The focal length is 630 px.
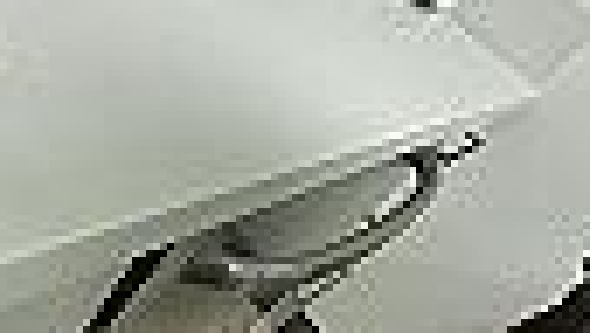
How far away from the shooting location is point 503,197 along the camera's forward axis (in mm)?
1430

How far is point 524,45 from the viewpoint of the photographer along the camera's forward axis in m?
1.356

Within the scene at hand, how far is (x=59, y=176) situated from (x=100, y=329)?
9.05 inches

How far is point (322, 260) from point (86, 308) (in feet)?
0.687

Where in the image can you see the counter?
[121,135]

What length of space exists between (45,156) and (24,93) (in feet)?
0.149

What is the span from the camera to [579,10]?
1312 millimetres

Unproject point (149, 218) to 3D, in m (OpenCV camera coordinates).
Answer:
(-0.076, 0.027, 0.321)

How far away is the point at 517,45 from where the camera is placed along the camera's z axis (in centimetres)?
136.0

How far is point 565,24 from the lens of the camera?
52.16 inches

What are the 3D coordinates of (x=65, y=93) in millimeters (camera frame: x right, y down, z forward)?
(-130, -42, 344)

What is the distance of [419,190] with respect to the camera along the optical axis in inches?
31.95

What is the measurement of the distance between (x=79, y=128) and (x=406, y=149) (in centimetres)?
41.1

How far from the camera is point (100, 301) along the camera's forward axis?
17.99 inches

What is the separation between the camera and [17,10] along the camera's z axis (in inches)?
14.83

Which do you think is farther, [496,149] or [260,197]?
[496,149]

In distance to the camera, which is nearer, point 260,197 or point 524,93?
point 260,197
